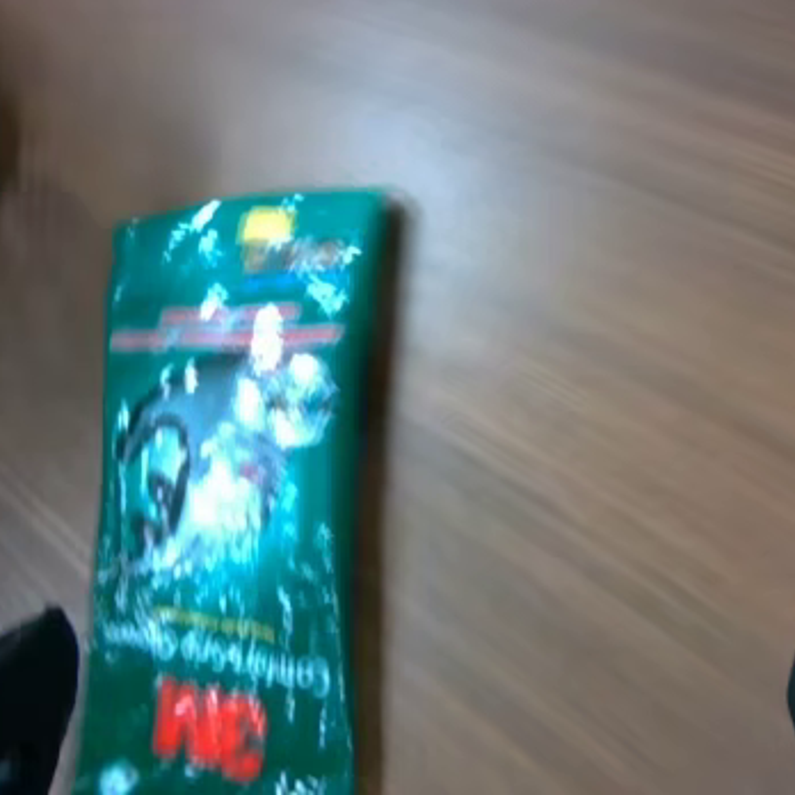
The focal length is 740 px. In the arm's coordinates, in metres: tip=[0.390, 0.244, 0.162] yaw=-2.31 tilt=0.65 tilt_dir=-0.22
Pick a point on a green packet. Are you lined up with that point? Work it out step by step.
Green packet: at (245, 272)
Spot straight below the gripper: (612, 544)
Gap right in the image ≈ -0.141 m
Gap up in the image ≈ 0.104 m
Image right, in the arm's axes = (cos(yaw), sin(yaw)) = (cos(-2.31), sin(-2.31)) = (-0.674, -0.739)
Image up, in the arm's axes = (-sin(yaw), cos(yaw)) = (0.739, -0.674)
Move = gap right × image right + gap up × image up = -0.141 × (-0.674, -0.739) + 0.104 × (0.739, -0.674) = (0.172, 0.034) m
Goal = tip + move = (0.390, 0.244) + (0.172, 0.034) = (0.562, 0.278) m
Distance to move = √(0.172² + 0.034²) = 0.175 m
Lined up (within 0.02 m)? 0.175 ≥ 0.02, so no
